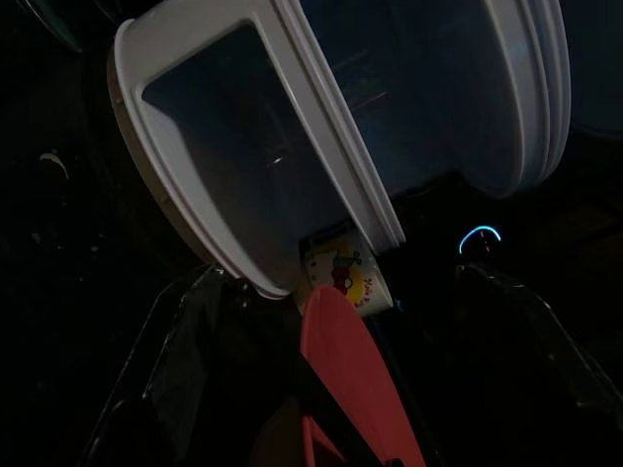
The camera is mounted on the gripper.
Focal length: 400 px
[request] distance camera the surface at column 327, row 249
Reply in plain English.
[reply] It's about 42.9 cm away.
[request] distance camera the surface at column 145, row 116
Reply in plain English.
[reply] It's about 26.6 cm away.
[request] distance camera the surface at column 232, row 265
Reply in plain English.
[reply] It's about 31.1 cm away.
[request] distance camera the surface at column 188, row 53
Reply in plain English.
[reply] It's about 25.3 cm away.
